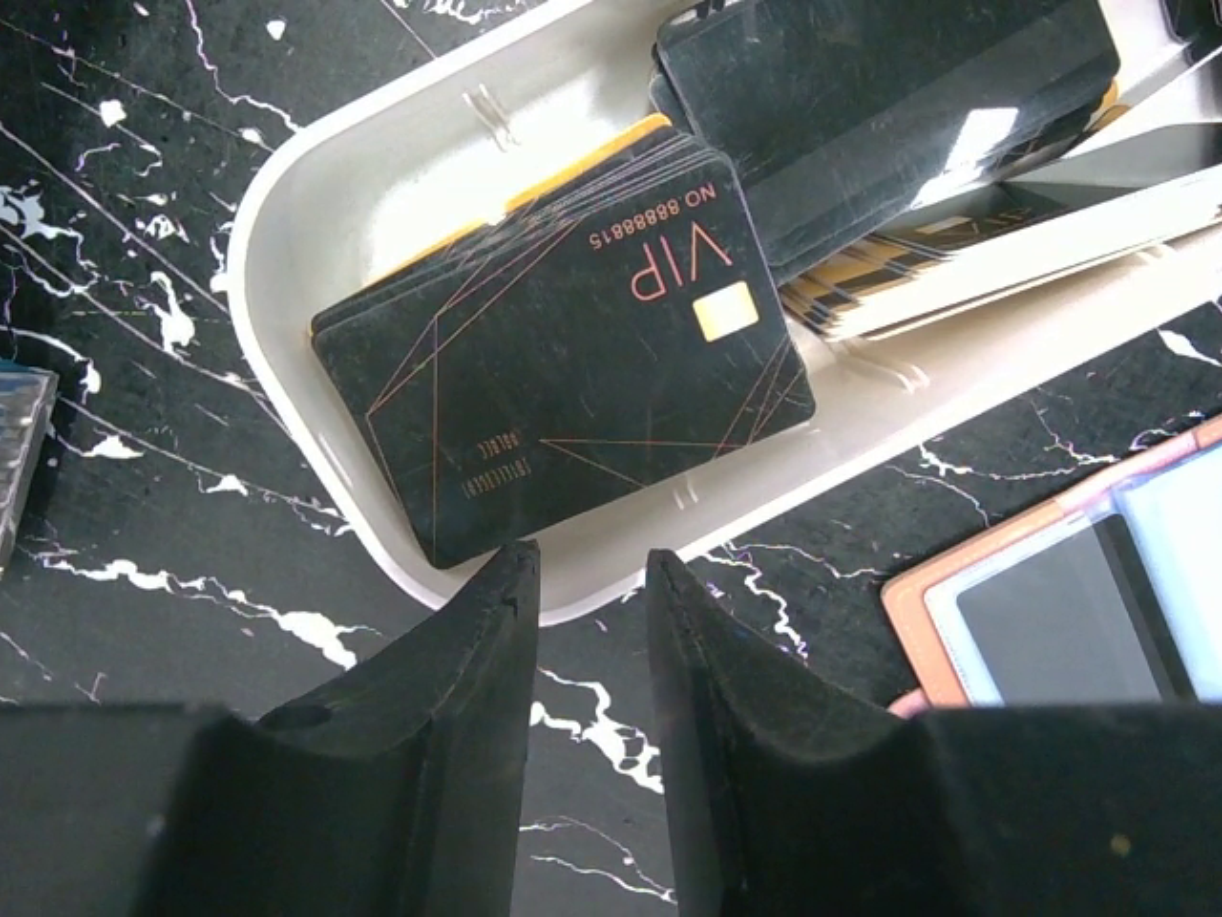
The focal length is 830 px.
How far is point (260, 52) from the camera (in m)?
0.209
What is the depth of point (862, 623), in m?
0.256
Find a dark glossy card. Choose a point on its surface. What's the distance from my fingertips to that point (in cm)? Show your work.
Where the fingertips would meet: at (586, 564), depth ≈ 14.9 cm
Dark glossy card: at (583, 363), depth ≈ 16.0 cm
Forward = object depth - fingertip depth = 16.0 - 14.9 = 1.1 cm
Right of the fingertips ≈ -0.1 cm
Down from the fingertips ≈ -3.7 cm
Total distance = √(forward² + right² + down²) = √(1.1² + (-0.1)² + (-3.7)²) = 3.9 cm
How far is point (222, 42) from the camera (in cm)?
20.8
